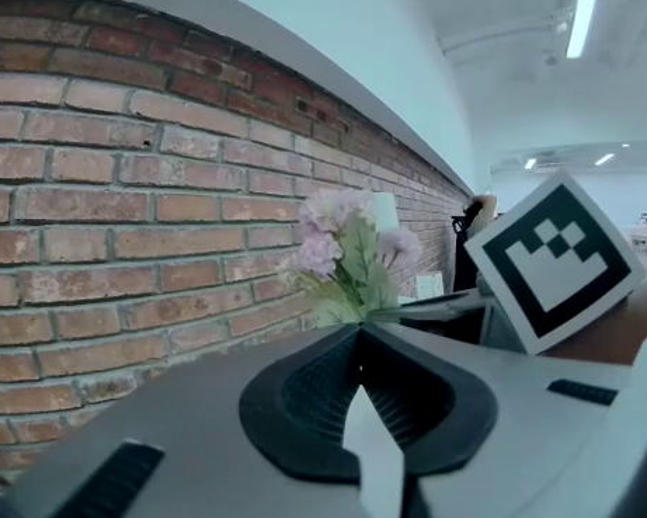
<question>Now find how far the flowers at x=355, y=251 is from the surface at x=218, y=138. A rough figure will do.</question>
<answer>roughly 0.37 meters</answer>
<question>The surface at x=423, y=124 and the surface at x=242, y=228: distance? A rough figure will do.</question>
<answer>I get 0.87 meters.</answer>
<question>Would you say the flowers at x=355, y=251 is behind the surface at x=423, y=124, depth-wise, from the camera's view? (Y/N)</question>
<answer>N</answer>
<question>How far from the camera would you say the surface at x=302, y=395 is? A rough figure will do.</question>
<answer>Its depth is about 0.08 meters.</answer>
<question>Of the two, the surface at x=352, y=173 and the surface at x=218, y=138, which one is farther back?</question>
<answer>That would be the surface at x=352, y=173.</answer>
